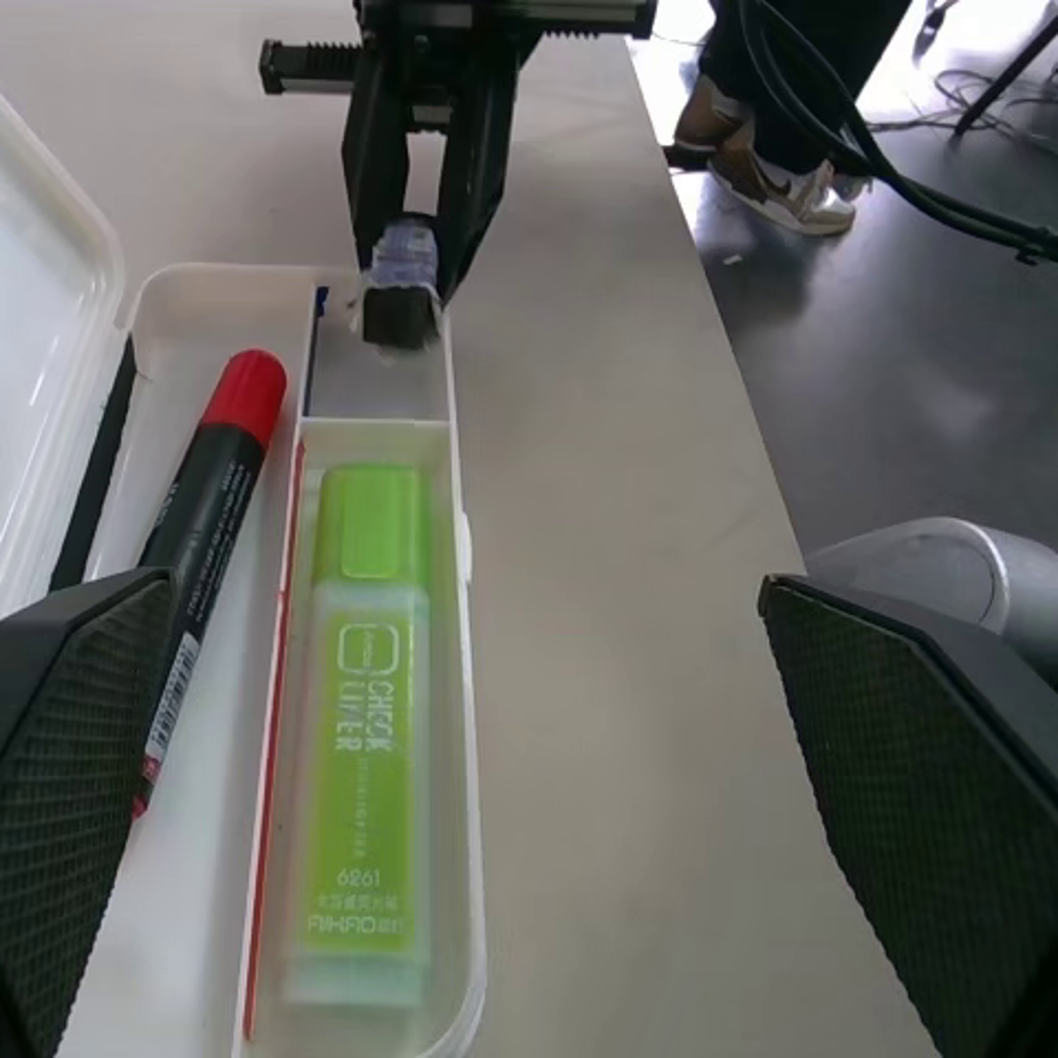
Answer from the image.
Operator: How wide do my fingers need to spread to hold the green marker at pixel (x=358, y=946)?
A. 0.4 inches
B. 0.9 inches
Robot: B. 0.9 inches
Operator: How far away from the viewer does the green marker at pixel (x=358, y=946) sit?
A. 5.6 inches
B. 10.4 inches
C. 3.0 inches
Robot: A. 5.6 inches
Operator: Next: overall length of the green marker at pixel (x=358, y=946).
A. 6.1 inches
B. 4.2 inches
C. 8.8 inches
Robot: B. 4.2 inches
